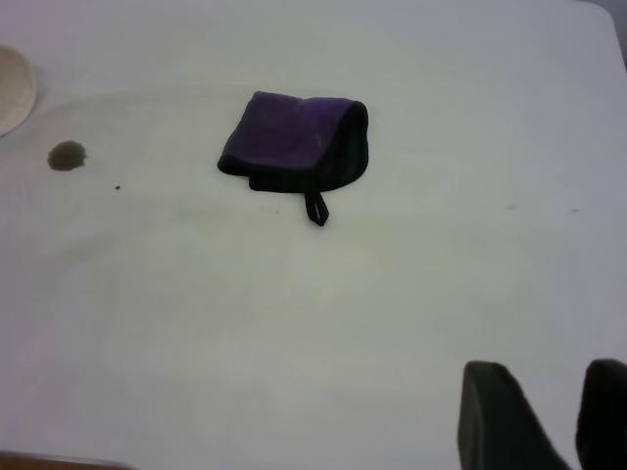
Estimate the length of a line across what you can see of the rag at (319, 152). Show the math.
Actual span: about 13.8 cm
Endpoints: (244, 111), (361, 175)
Span in the image = sqrt((361 - 244)^2 + (175 - 111)^2) = 133 px
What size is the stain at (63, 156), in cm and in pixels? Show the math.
Actual span: about 3.6 cm
Endpoints: (48, 162), (85, 149)
Span in the image = sqrt((85 - 48)^2 + (162 - 149)^2) = 39 px
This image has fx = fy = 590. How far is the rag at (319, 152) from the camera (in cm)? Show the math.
Depth = focal length * actual span / span in the image = 590 * 13.8 / 133 = 61.2 cm
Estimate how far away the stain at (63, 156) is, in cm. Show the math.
Depth = focal length * actual span / span in the image = 590 * 3.6 / 39 = 54.5 cm
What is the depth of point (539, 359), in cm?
48.1
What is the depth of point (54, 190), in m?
0.564
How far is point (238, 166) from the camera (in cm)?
57.3
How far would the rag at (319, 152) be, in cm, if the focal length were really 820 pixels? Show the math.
Depth = focal length * actual span / span in the image = 820 * 13.8 / 133 = 85.1 cm
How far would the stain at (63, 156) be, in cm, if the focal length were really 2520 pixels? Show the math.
Depth = focal length * actual span / span in the image = 2520 * 3.6 / 39 = 232.6 cm
